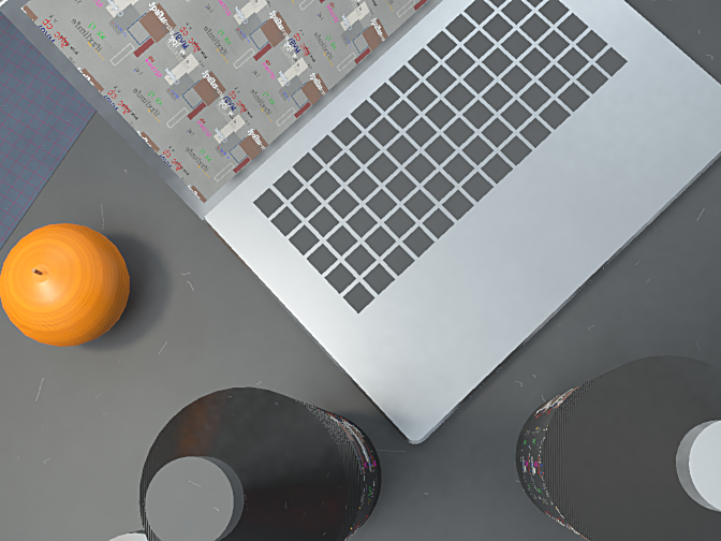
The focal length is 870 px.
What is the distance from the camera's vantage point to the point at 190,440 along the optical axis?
13.25 inches

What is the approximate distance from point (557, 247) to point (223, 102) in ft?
0.809

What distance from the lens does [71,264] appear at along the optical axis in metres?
0.563

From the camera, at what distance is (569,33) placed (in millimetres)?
629

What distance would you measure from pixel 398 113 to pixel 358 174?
0.175 ft

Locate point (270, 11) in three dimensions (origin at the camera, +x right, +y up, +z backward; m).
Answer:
(-0.058, 0.168, -0.568)

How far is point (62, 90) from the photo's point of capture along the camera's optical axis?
1.418 metres

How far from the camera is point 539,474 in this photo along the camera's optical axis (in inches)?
17.77

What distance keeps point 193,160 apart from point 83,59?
0.107 meters

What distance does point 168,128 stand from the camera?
0.571 meters

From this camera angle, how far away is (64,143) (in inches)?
55.08

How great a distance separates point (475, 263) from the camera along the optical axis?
23.72 inches

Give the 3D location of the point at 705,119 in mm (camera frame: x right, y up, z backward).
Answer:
(241, 105, -609)

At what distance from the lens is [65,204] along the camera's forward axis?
65.1 cm

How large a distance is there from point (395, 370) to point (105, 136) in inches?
11.08

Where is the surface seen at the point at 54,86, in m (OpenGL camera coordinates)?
(-0.496, 0.298, -1.421)

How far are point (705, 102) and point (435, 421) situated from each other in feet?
0.959
